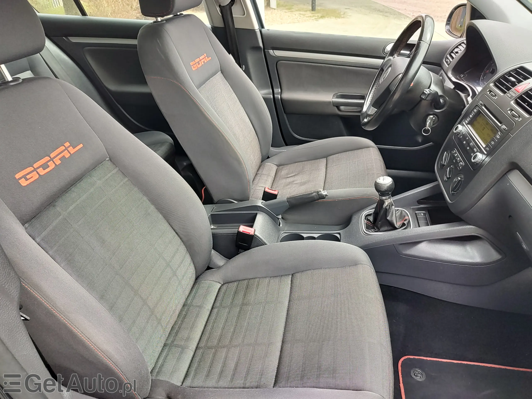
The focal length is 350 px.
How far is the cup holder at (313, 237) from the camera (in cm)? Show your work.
Edge pixels: (280, 237), (339, 237)
Real size ≈ 18.4 cm
Apparent size = 339 − 280 = 59 px
Distance = focal length × real size ÷ apparent size = 350 × 18.4 ÷ 59 = 109.2 cm
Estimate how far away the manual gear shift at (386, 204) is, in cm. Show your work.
Edge pixels: (386, 175), (386, 231)
Real size ≈ 15.2 cm
Apparent size = 231 − 175 = 56 px
Distance = focal length × real size ÷ apparent size = 350 × 15.2 ÷ 56 = 95.0 cm
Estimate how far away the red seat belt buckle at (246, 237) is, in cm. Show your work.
Edge pixels: (247, 226), (241, 249)
Real size ≈ 6.7 cm
Apparent size = √((247 − 241)² + (249 − 226)²) = 24 px
Distance = focal length × real size ÷ apparent size = 350 × 6.7 ÷ 24 = 97.7 cm
